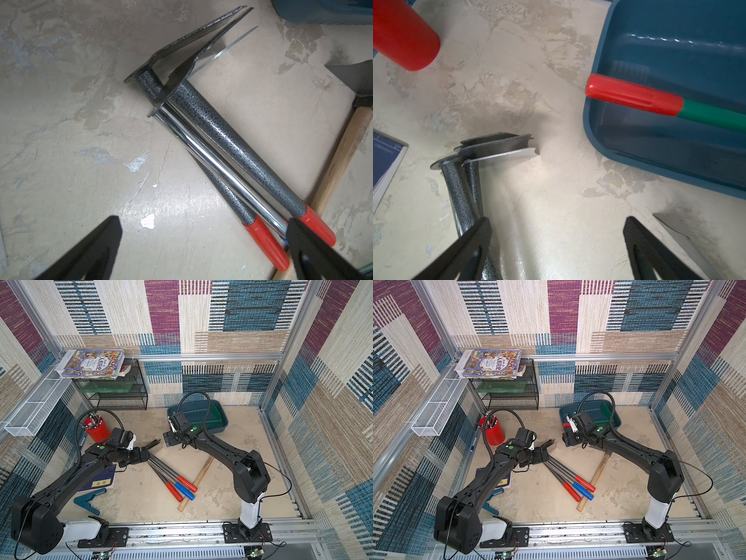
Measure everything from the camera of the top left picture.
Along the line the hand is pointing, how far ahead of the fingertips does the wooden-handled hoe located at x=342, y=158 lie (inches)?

6.9

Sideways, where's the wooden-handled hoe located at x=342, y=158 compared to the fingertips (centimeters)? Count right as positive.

22.8

